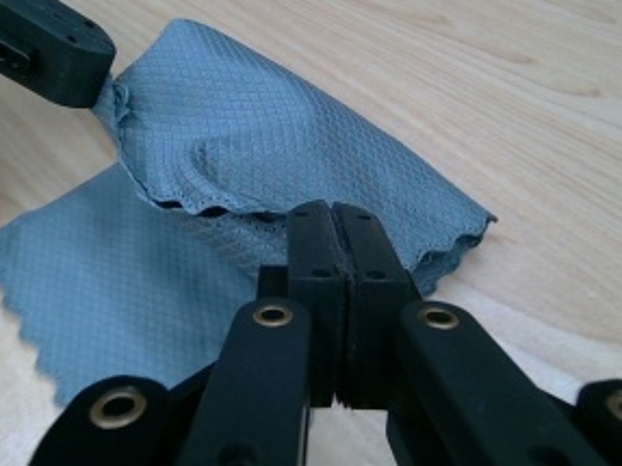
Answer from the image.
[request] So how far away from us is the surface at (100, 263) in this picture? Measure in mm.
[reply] about 167 millimeters
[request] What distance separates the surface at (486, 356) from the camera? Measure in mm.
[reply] about 64 millimeters
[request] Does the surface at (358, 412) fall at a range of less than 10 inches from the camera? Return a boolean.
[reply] true
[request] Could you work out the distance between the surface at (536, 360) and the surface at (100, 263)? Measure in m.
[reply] about 0.149 meters
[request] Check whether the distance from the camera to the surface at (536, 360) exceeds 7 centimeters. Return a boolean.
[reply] true
